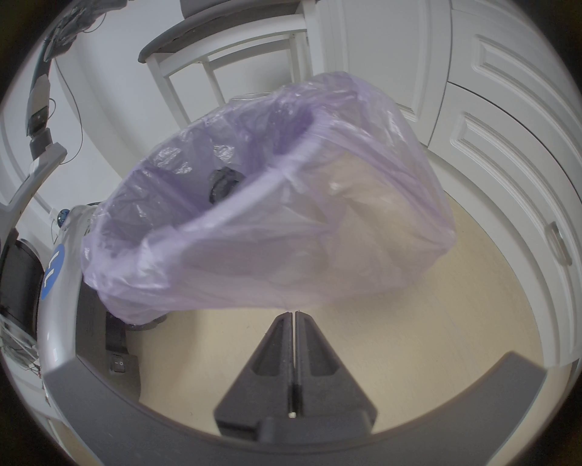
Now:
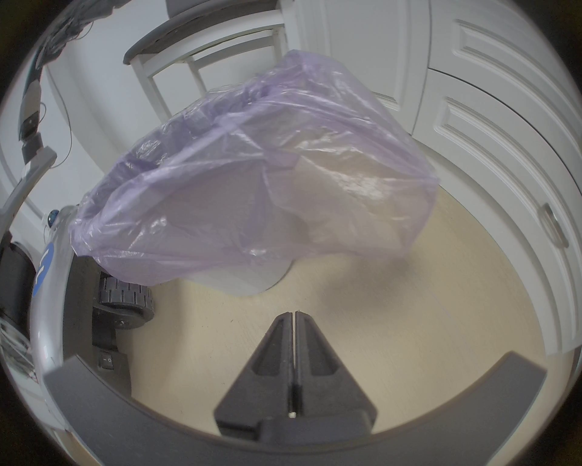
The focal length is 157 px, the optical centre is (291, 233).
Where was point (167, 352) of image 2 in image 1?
[180, 354]
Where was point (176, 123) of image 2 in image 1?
[197, 131]
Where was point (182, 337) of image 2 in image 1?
[196, 340]
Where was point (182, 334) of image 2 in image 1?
[196, 337]
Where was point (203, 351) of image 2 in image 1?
[217, 355]
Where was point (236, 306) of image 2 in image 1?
[253, 312]
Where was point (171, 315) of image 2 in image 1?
[184, 318]
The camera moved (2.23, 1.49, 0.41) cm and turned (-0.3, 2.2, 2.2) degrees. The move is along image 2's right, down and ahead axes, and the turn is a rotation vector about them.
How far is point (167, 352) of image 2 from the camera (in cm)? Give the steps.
Same point in image 1: (180, 354)
Lens distortion: too large to triangulate
Depth ≈ 20.4 cm
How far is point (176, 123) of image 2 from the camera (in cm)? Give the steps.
Same point in image 1: (197, 131)
Lens distortion: too large to triangulate
Depth ≈ 16.2 cm
